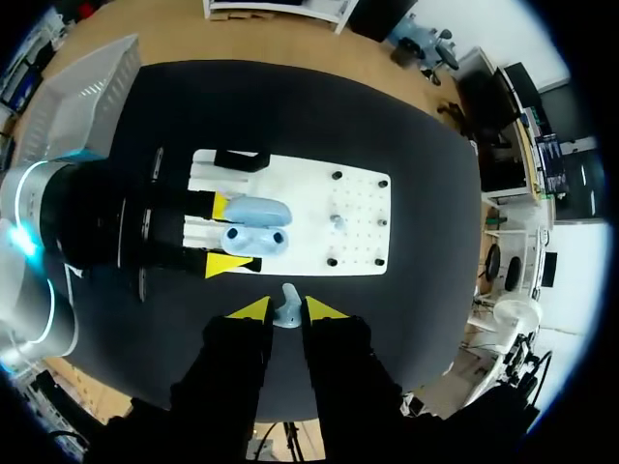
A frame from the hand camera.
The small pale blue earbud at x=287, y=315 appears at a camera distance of 10 cm.
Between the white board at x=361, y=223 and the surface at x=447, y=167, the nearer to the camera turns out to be the white board at x=361, y=223.
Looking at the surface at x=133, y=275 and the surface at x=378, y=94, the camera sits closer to the surface at x=133, y=275.
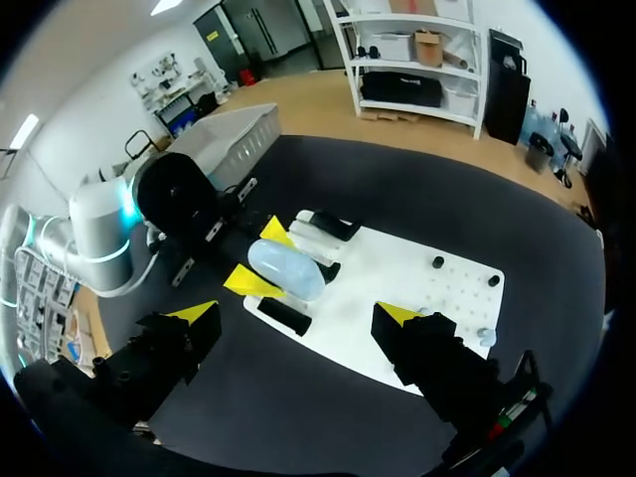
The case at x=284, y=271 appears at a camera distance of 12 cm.
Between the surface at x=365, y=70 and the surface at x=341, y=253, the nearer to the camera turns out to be the surface at x=341, y=253.
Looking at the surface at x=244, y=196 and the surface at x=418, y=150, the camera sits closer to the surface at x=244, y=196.
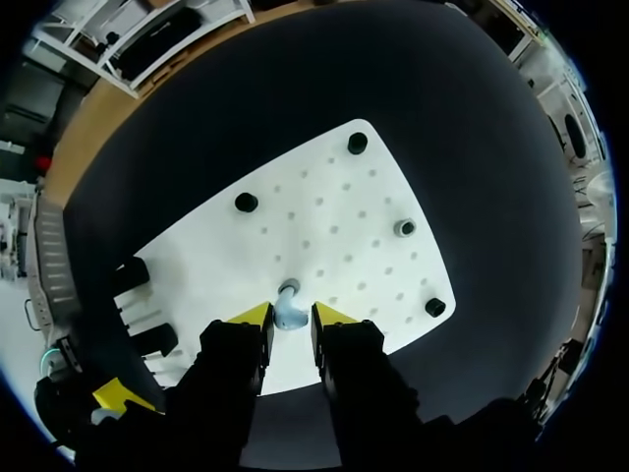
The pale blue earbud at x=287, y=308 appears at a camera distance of 10 cm.
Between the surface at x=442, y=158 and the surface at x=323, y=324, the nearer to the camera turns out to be the surface at x=323, y=324.
